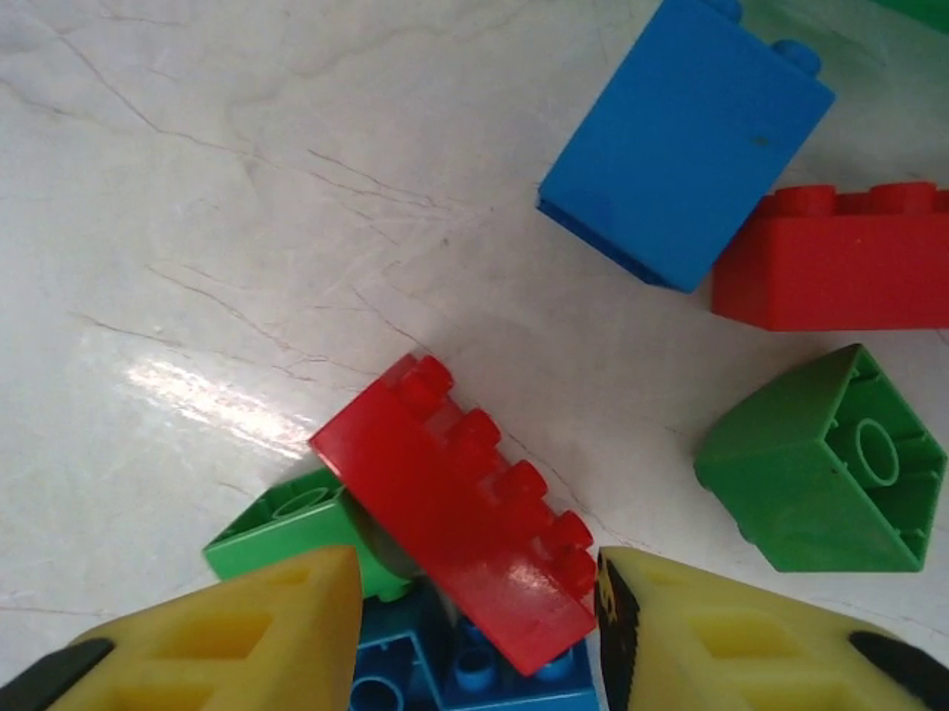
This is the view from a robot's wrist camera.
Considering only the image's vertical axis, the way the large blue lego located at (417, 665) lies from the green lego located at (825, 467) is down.
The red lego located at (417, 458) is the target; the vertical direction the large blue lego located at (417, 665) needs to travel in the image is up.
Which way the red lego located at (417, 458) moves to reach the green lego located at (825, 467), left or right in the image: right.
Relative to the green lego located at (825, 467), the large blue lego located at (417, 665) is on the left in the image.
